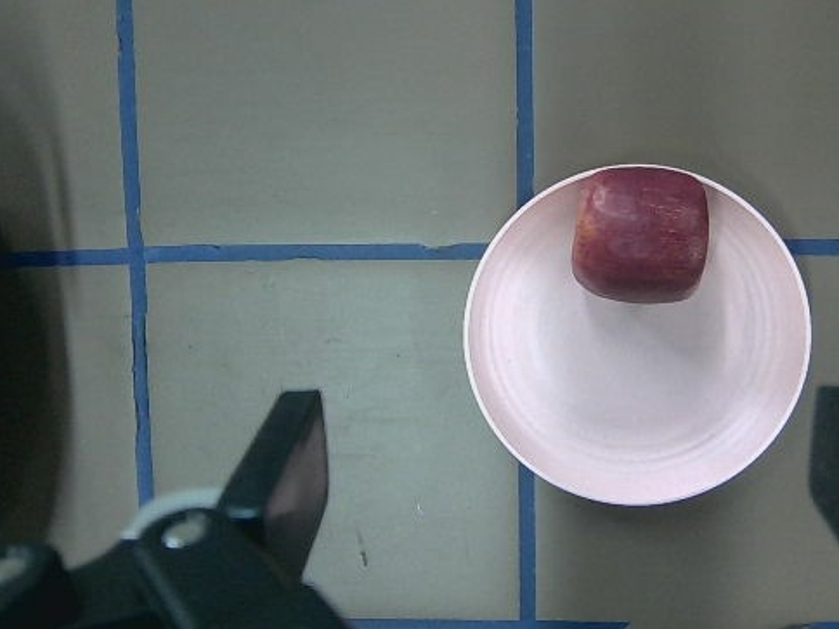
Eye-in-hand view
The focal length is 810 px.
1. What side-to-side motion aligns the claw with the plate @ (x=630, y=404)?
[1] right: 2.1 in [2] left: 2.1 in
1
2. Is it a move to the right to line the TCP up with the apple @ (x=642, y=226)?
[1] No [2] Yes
2
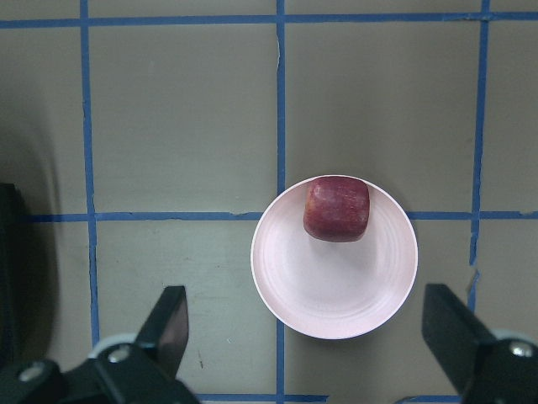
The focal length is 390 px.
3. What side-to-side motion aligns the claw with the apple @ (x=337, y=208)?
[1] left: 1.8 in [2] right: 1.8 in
2
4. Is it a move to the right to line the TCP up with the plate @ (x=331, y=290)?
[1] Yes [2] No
1
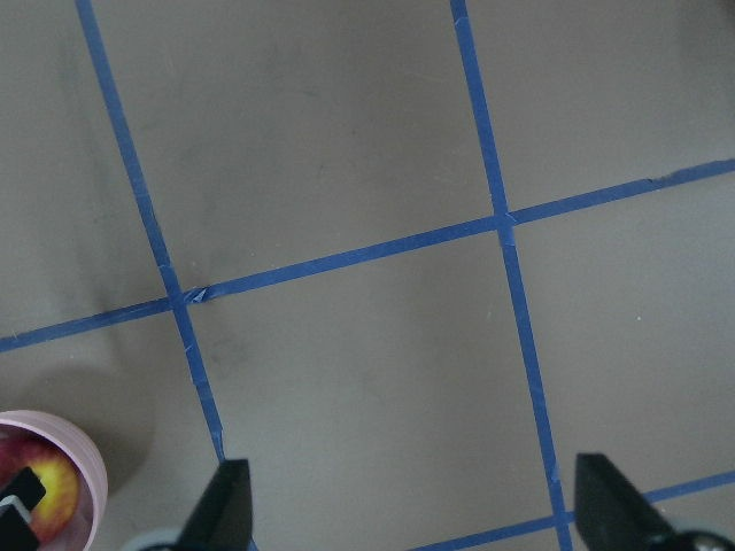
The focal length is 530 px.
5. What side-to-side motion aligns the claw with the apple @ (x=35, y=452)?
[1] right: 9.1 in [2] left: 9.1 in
2
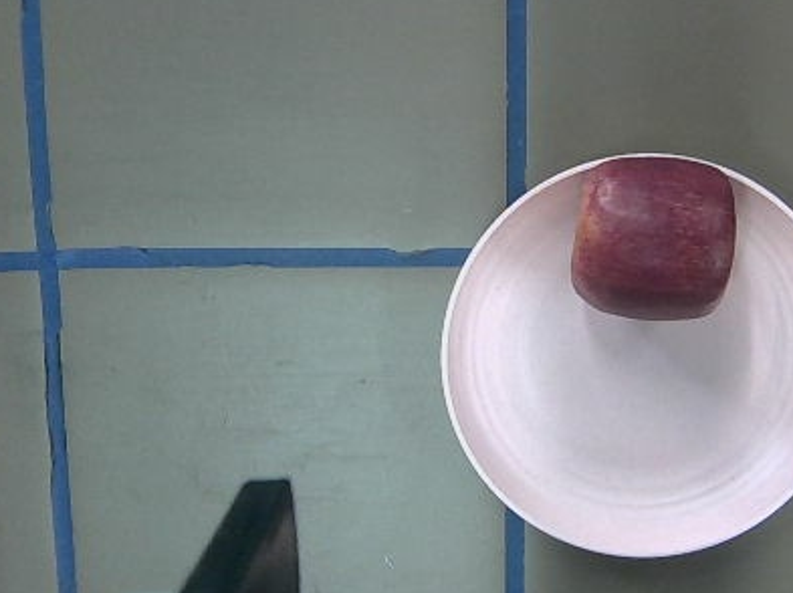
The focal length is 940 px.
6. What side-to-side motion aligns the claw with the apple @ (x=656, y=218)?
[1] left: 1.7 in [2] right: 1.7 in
2
